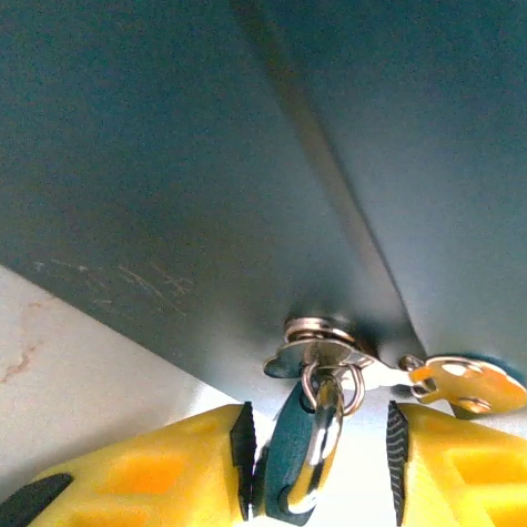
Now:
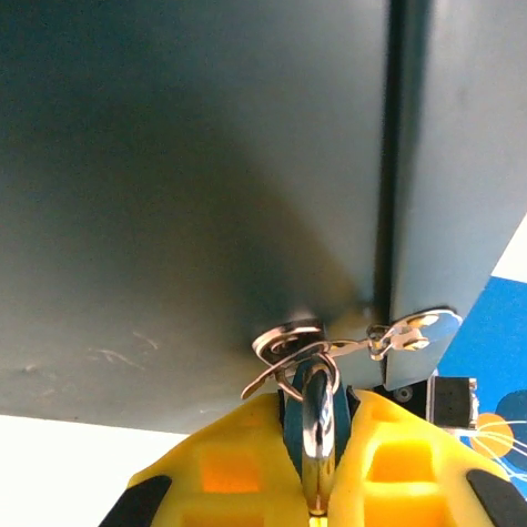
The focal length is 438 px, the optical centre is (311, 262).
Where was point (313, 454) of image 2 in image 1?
moved
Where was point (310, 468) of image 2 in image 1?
moved
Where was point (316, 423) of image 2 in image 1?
moved
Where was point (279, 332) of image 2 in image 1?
moved
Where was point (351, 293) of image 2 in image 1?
moved
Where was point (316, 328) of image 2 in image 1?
moved
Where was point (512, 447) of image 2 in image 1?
out of view
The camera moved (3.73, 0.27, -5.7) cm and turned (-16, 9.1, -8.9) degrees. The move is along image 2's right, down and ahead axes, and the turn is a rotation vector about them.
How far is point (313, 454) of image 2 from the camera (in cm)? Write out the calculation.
In image 1: it moved, so can't triangulate
Depth ~ 6.2 cm
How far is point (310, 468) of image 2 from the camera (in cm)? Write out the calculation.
In image 1: it moved, so can't triangulate
Depth ~ 6.2 cm
